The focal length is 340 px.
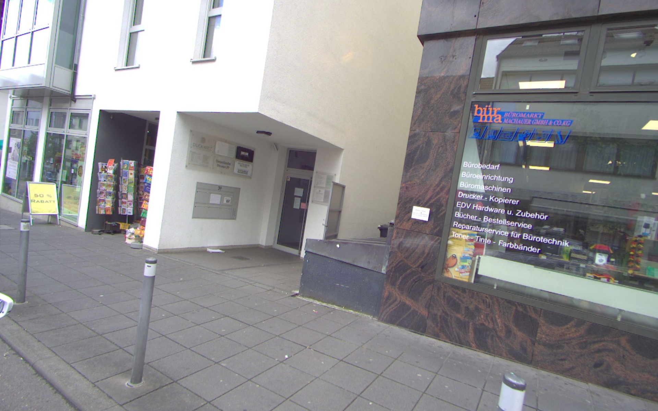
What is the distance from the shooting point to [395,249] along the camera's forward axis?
4.32 meters

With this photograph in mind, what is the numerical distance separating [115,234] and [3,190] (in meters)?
10.6

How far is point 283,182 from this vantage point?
9832 mm

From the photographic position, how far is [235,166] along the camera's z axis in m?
8.56

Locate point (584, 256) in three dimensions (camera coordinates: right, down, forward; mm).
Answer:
(3215, 510, 4273)

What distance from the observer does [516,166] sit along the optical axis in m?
8.77

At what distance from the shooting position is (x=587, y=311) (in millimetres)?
3659

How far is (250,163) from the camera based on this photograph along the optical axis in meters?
9.01

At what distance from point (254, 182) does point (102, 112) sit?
4.20 m

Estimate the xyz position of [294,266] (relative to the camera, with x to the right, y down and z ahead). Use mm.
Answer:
(-802, 1134, 7648)

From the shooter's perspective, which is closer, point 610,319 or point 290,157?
point 610,319

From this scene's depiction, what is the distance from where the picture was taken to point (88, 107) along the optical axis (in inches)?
355

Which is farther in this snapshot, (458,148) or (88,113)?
(88,113)

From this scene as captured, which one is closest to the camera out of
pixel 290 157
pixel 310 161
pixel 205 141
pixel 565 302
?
pixel 565 302

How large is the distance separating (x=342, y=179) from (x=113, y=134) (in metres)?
6.24

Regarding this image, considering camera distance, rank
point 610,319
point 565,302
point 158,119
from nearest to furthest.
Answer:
point 610,319 < point 565,302 < point 158,119

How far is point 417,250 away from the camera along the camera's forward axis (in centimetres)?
415

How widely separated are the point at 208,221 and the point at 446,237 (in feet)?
19.5

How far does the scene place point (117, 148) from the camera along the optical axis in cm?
916

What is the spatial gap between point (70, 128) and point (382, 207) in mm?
9478

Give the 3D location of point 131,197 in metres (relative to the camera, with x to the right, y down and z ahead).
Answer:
(-5.41, -0.45, 9.16)

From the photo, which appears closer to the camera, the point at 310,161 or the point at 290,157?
the point at 290,157

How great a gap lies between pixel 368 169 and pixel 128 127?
22.2ft
